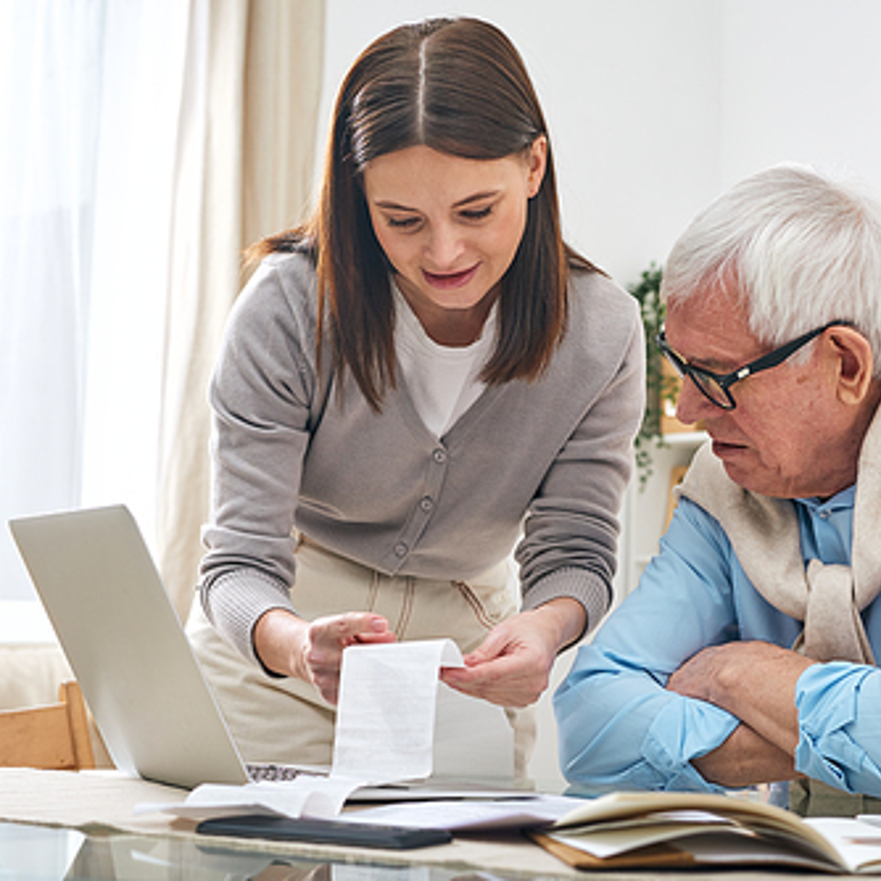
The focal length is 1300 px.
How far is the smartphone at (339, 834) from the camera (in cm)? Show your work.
Edges: (202, 821), (450, 842)
Physical span parallel to the image plane ≈ 13.9 cm
Span in pixels = sqrt((450 - 202)^2 + (842 - 821)^2) = 249 px
Depth = focal length * physical span / span in pixels = 1300 * 13.9 / 249 = 72.6 cm
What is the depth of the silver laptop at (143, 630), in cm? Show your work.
Edges: (65, 511), (189, 788)
Physical span parallel to the image plane ≈ 22.8 cm
Span in pixels = sqrt((189 - 65)^2 + (788 - 511)^2) = 303 px
Depth = focal length * physical span / span in pixels = 1300 * 22.8 / 303 = 97.8 cm
